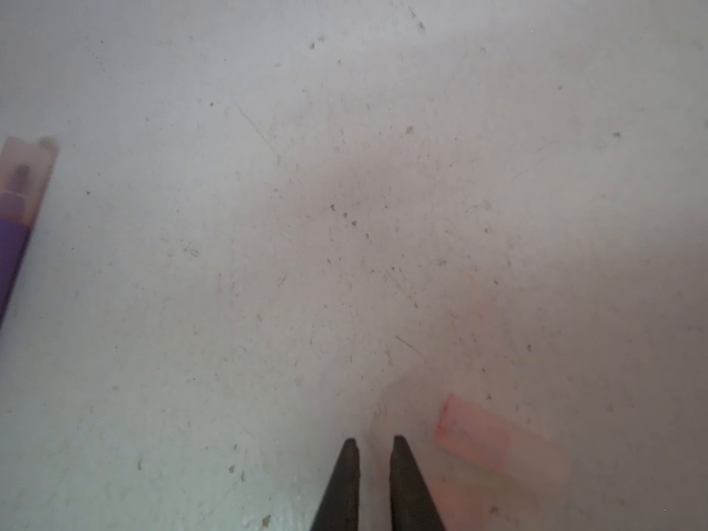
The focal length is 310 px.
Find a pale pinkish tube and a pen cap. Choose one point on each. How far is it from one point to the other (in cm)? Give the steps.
Pale pinkish tube: at (475, 435), depth ≈ 10.7 cm
Pen cap: at (24, 167), depth ≈ 15.2 cm
Gap in the image plane ≈ 23.0 cm
Depth gap = 15.2 - 10.7 = 4.5 cm
Total distance = √(gap in the image plane² + depth gap²) = √(23.0² + 4.5²) = 23.4 cm
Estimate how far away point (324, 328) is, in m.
0.122
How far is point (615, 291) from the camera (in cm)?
10.9
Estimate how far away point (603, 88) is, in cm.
12.5
